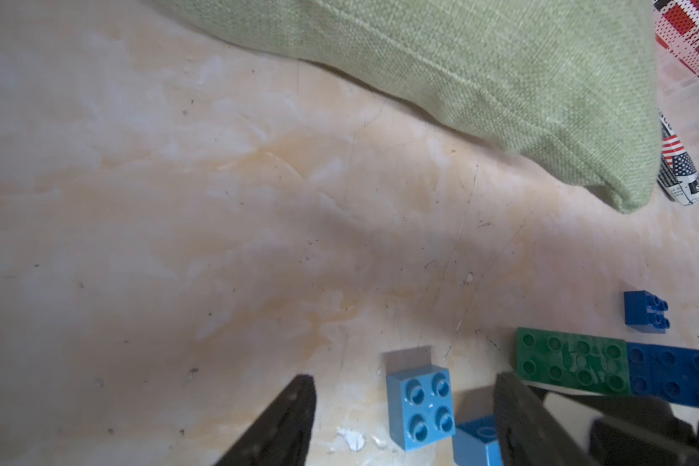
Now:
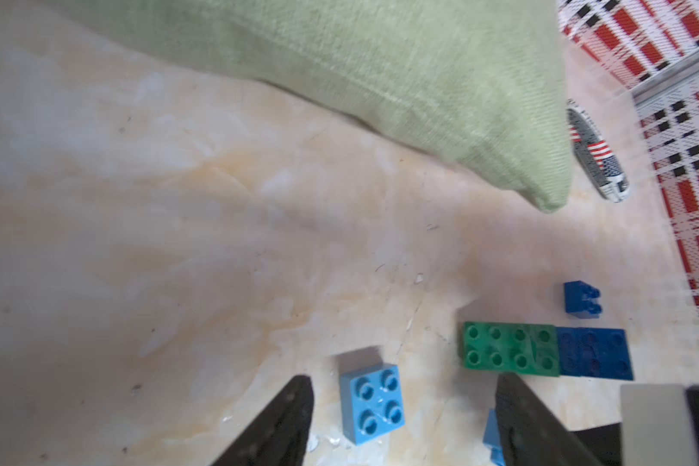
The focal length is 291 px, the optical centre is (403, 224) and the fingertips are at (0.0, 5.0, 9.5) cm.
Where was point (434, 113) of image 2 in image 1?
[506, 96]
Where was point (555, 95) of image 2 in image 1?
[648, 76]
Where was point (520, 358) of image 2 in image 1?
[583, 373]
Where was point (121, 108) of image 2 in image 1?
[185, 91]
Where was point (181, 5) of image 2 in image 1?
out of view
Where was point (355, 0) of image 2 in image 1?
out of view
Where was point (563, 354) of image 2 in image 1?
[633, 373]
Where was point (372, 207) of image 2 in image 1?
[423, 200]
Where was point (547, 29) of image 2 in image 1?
out of view
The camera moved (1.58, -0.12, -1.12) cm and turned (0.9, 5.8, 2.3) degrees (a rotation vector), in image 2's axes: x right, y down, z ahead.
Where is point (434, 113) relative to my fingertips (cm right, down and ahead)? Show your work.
In image 1: (506, 96)
Lens distortion: small
Corrected for the turn = (506, 96) rotated by (-0.9, -5.8, -2.3) degrees = (468, 102)
Shift in x = 468 - 434 = 34 px
Pixels from centre = 468 - 403 = 65 px
Depth = (focal length · move right - pixels from centre · move ahead) / shift = (291 · 1.58 - 65 · (-1.12)) / 34 = (459.78 - (-72.8)) / 34 = 532.58 / 34 = 15.7 cm
Right of the camera ≈ 1.7 cm
Down from the camera ≈ -5.6 cm
From the fingertips = (right, down, depth) - fingertips = (1.7, -5.6, 15.7) - (0.0, 5.0, 9.5) = (1.7, -10.6, 6.2) cm
Between the fingers? no
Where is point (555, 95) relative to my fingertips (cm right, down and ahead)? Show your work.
In image 1: (648, 76)
Lens distortion: small
Corrected for the turn = (648, 76) rotated by (-0.9, -5.8, -2.3) degrees = (595, 84)
Shift in x = 595 - 555 = 40 px
Pixels from centre = 595 - 403 = 192 px
Depth = (focal length · move right - pixels from centre · move ahead) / shift = (291 · 1.58 - 192 · (-1.12)) / 40 = (459.78 - (-215.04)) / 40 = 674.82 / 40 = 16.9 cm
Right of the camera ≈ 8.8 cm
Down from the camera ≈ -7.0 cm
From the fingertips = (right, down, depth) - fingertips = (8.8, -7.0, 16.9) - (0.0, 5.0, 9.5) = (8.8, -12.0, 7.4) cm
Between the fingers? no
